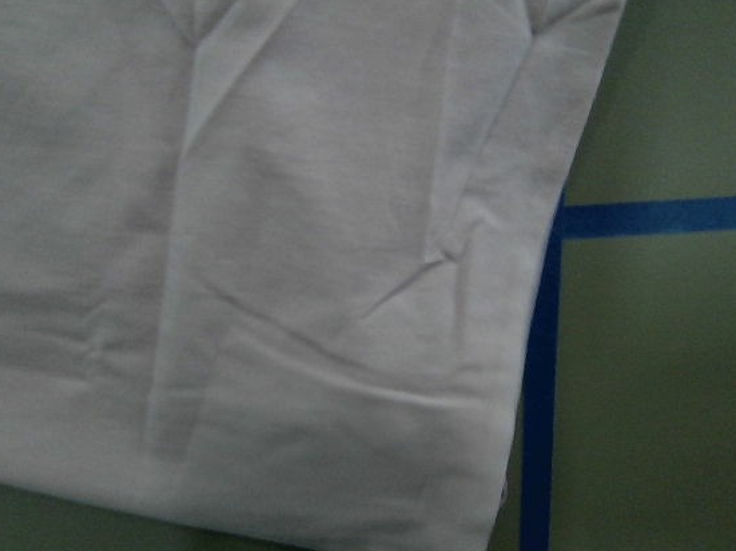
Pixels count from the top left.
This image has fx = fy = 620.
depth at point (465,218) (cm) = 17.3
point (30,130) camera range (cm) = 17.0
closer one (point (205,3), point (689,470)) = point (205,3)
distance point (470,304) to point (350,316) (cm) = 3.5
